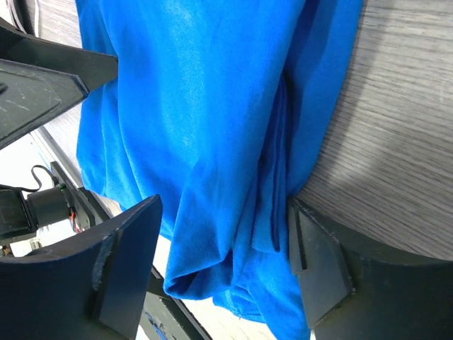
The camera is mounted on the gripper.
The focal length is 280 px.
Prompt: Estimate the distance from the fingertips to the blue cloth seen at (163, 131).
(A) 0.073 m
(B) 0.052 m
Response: A

